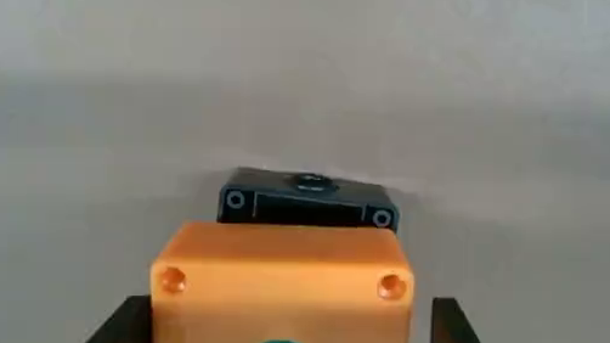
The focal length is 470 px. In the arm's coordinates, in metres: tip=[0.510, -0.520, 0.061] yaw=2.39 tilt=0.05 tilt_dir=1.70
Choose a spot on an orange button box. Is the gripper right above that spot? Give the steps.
Orange button box: pixel (283, 332)
Spot straight below the gripper: (295, 304)
Offset right in the picture ≈ -0.003 m
Offset up in the picture ≈ 0.002 m
Picture right, in the arm's axes = (cos(yaw), sin(yaw)) = (cos(2.39), sin(2.39)) = (-0.731, 0.683)
Picture up, in the arm's axes = (-sin(yaw), cos(yaw)) = (-0.683, -0.731)
Move = offset right * picture right + offset up * picture up = -0.003 * (-0.731, 0.683) + 0.002 * (-0.683, -0.731) = (0.001, -0.004) m
New position = tip + move = (0.510, -0.520) + (0.001, -0.004) = (0.511, -0.524) m
Length of the move = sqrt(0.001^2 + (-0.004)^2) = 0.004 m
Lined up (within 0.02 m)? 0.004 < 0.02, so yes
